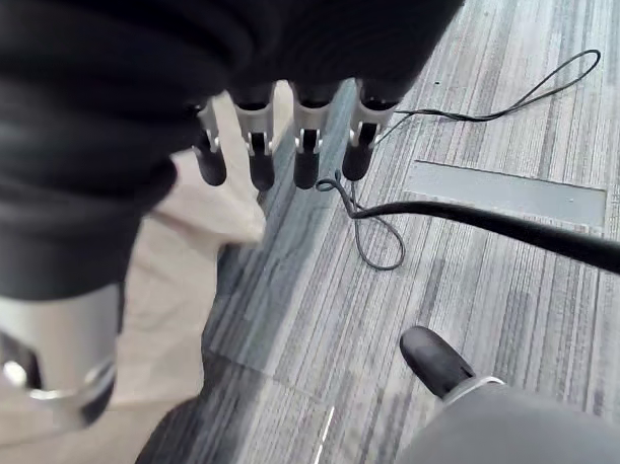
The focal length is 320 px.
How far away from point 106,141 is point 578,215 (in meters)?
0.729

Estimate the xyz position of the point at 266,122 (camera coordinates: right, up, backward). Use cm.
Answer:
(-2.1, 5.2, -15.3)

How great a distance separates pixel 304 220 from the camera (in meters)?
0.684

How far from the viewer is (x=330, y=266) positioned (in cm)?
63.0

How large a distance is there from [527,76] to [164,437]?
102.3cm

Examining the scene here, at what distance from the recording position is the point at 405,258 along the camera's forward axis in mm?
607

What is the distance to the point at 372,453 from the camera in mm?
484

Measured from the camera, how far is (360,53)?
0.241 ft

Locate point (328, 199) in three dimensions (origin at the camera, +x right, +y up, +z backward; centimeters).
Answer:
(3.9, 7.1, -69.4)

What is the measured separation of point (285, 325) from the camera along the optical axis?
59.8 centimetres

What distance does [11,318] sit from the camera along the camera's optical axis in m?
0.055

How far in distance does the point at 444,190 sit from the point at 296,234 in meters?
0.310

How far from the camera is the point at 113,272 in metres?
0.062

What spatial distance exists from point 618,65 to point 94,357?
99.2 cm

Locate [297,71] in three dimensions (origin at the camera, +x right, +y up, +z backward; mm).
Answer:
(-3, 37, -76)

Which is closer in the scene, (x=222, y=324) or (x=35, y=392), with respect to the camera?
(x=35, y=392)

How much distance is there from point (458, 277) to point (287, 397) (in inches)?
14.69

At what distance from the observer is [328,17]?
6.4 centimetres

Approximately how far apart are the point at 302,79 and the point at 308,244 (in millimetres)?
583

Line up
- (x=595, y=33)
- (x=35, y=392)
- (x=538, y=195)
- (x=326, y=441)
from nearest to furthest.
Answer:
(x=35, y=392) < (x=326, y=441) < (x=538, y=195) < (x=595, y=33)

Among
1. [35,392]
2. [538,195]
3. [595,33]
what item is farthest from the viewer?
[595,33]

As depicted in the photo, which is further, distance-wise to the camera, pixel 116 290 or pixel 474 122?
pixel 474 122

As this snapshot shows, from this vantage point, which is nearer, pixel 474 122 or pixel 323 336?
pixel 323 336
